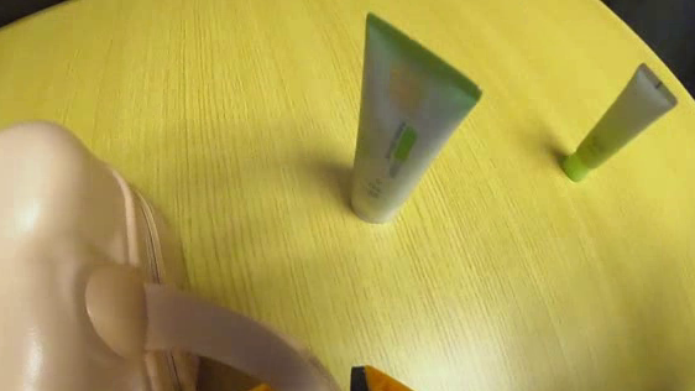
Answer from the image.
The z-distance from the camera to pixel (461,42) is 33.1 cm.
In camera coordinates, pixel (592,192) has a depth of 27.6 cm.
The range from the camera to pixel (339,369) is 20.6 cm.
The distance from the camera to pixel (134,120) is 27.2 cm.
